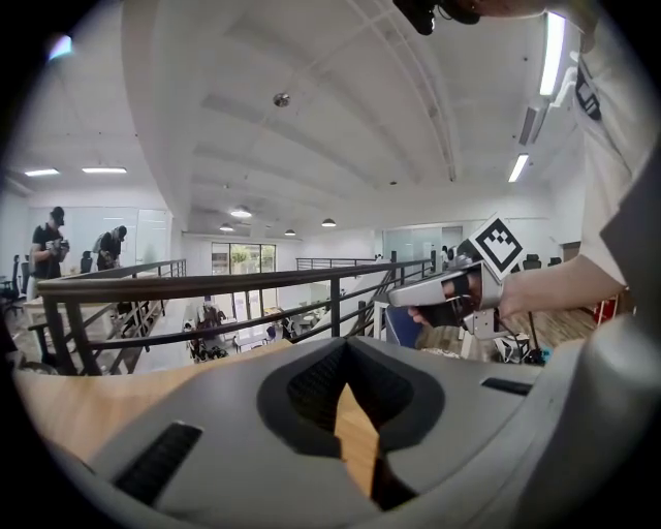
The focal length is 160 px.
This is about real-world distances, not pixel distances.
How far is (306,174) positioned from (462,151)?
465.2cm

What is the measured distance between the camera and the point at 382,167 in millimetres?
4510

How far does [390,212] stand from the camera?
5.780m

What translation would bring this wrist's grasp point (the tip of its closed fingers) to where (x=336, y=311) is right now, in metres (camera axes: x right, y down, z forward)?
(-0.030, 0.382, 1.207)

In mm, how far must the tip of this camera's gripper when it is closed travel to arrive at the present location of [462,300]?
214

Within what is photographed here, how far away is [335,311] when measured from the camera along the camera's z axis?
131.1 cm

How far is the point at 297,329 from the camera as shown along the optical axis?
582.2 centimetres

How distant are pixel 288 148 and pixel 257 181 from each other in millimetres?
1978

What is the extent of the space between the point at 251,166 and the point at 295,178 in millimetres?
1538

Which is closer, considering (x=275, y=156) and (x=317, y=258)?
(x=275, y=156)

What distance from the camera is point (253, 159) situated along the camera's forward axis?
3632mm

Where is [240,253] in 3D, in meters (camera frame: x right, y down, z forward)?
(-4.852, -0.385, 6.931)

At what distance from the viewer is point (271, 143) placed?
3.125 meters

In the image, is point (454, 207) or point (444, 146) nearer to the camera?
point (444, 146)

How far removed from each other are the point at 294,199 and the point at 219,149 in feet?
12.276

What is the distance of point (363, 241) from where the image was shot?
6.546m

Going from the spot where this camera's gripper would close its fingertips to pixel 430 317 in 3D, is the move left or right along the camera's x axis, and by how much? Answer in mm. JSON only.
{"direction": "right", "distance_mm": 158}

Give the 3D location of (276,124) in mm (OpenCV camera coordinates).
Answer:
(-1337, -2938, 2569)

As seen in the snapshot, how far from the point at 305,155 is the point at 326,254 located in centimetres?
439.5

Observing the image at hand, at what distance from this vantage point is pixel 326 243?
730.5 centimetres

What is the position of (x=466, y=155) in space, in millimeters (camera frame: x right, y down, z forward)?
(3376, -2812, 2949)

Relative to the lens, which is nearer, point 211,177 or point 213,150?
point 213,150

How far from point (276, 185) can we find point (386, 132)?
13.439 feet

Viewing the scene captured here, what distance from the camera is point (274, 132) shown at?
9.128 feet

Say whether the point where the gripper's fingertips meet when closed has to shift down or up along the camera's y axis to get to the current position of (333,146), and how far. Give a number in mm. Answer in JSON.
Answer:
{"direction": "up", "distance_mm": 3039}

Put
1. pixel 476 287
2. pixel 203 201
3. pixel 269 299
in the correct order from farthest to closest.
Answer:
pixel 269 299 > pixel 203 201 > pixel 476 287

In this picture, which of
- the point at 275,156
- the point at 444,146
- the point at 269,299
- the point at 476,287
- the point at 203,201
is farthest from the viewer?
the point at 269,299
